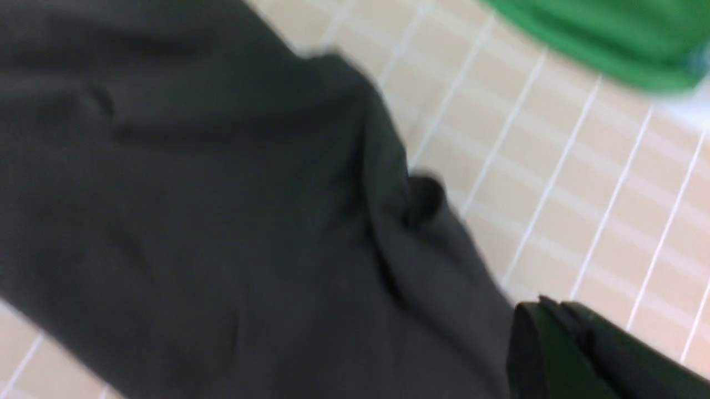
Input: How far is pixel (262, 175) from pixel (368, 351)? Measure in cm. Leave out the unit.
Output: 13.1
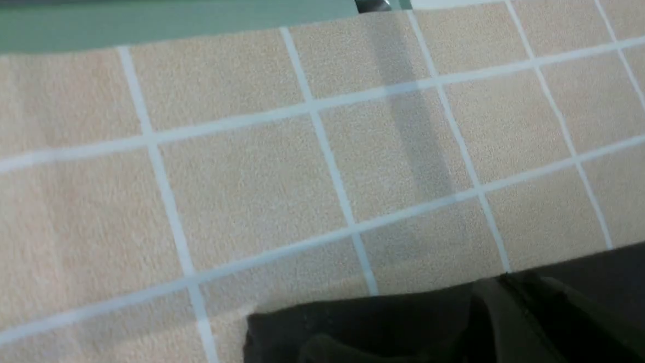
Input: How far is pixel (102, 128) from pixel (302, 32)? Measure in cm. Leave out the unit.
Output: 6.7
